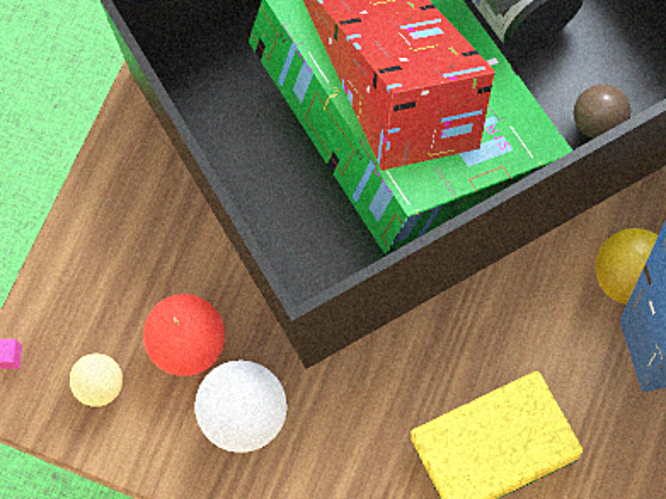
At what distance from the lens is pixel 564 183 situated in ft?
3.071

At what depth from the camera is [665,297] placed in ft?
2.774

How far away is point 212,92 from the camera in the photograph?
107.7cm

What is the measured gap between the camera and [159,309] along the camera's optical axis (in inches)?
37.86

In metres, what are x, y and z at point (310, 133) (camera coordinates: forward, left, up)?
(0.990, 0.017, 0.087)

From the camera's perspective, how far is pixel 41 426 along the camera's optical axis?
3.240 ft

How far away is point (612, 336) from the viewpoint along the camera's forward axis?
0.986m

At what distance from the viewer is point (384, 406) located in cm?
97.7

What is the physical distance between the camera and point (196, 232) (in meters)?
1.037

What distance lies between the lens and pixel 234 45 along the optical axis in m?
1.092
